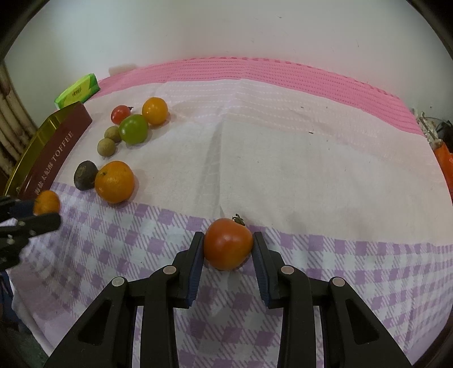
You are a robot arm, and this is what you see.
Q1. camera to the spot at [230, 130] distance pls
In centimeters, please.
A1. 18.8 cm

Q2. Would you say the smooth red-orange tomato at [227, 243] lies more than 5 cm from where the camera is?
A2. Yes

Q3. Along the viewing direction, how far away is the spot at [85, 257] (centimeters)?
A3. 12.0 cm

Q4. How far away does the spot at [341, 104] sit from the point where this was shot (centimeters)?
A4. 22.8 cm

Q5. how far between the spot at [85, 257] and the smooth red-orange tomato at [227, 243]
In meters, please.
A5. 0.145 m

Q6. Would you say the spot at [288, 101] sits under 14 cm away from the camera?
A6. No

